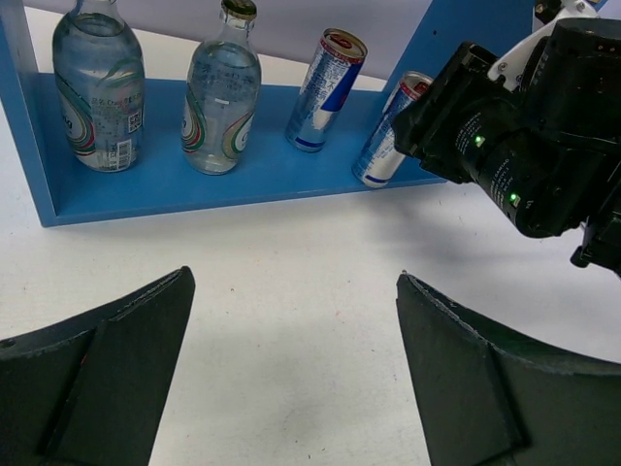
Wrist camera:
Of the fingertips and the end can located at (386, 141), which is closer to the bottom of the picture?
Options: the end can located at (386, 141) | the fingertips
the fingertips
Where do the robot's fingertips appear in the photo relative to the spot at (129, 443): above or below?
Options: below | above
above
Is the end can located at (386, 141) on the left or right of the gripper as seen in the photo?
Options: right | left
right
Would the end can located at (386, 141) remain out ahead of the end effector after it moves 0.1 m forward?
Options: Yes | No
Yes
